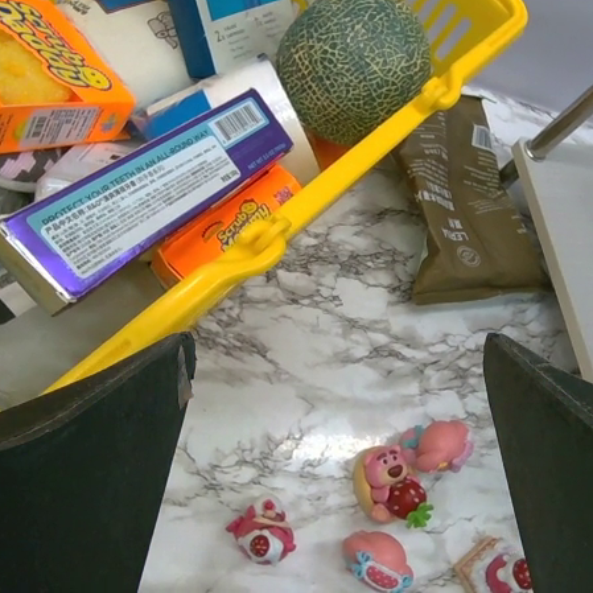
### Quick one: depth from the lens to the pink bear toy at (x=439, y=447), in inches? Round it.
17 inches

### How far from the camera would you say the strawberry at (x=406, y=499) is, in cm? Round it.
40 centimeters

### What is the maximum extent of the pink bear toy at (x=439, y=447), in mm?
60 millimeters

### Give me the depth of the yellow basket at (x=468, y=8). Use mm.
397 millimeters

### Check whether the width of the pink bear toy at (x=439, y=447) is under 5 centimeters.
yes

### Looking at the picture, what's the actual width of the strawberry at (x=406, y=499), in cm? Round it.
4 centimeters

